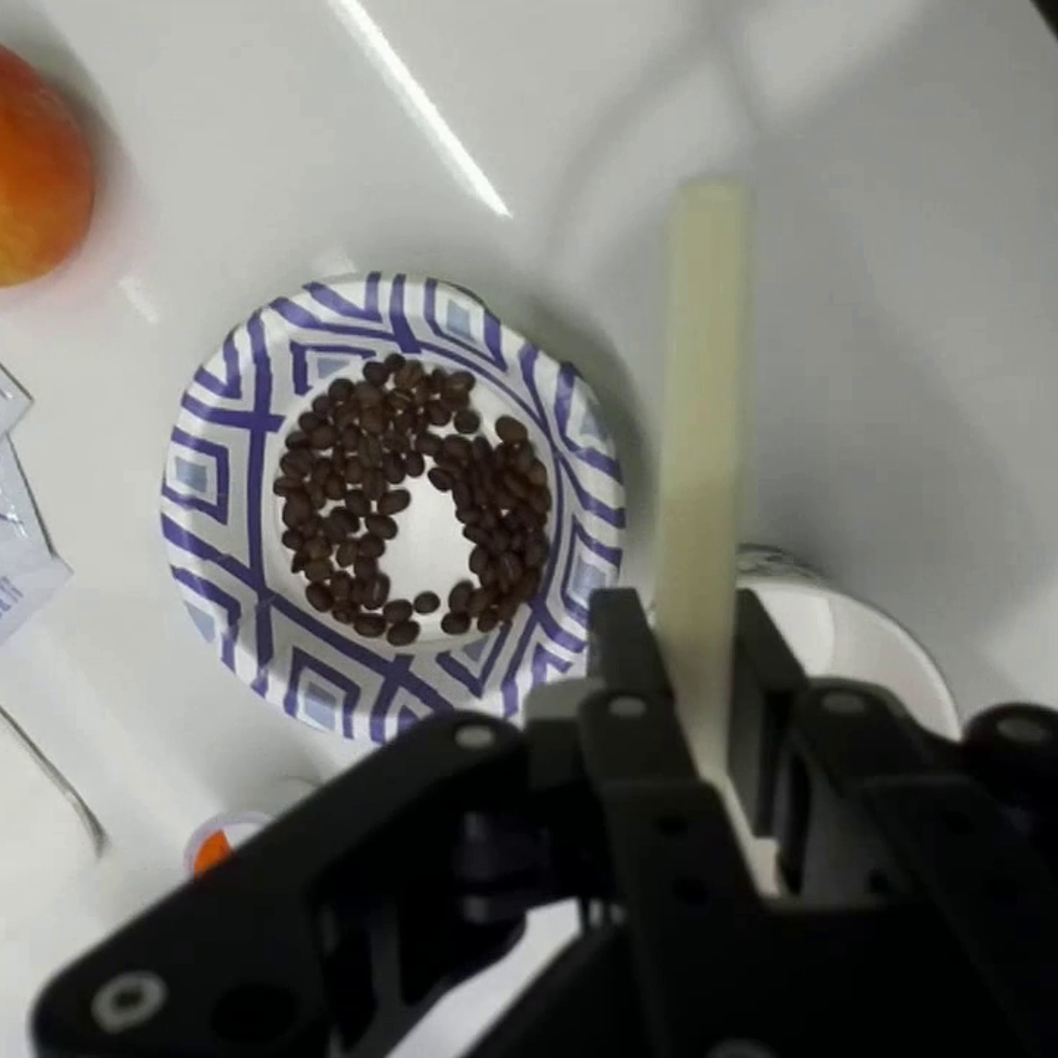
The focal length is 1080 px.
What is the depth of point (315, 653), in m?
0.378
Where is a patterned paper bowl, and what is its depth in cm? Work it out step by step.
Pixel: (341, 681)
Edge pixels: (168, 546), (616, 460)
Size in pixels = sqrt((616 - 168)^2 + (546 - 460)^2) = 456 px
Physical size: about 15.3 cm
Distance = focal length * physical size / size in pixels = 1080 * 15.3 / 456 = 36.2 cm
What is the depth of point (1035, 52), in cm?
31.8
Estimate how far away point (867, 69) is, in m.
0.326
